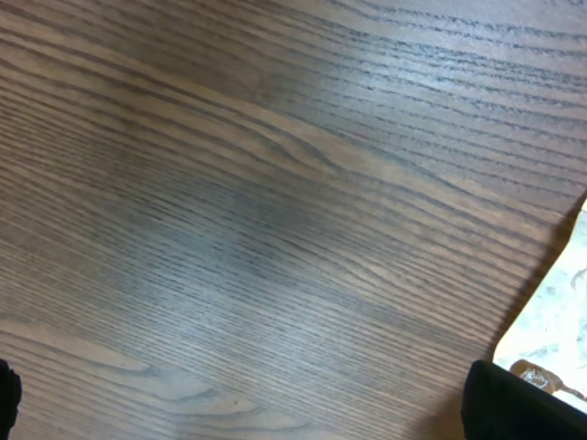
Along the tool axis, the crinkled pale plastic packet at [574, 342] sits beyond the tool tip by 8.1 cm.
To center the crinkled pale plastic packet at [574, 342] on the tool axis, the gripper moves 15.8 cm to the right and 5.7 cm down.
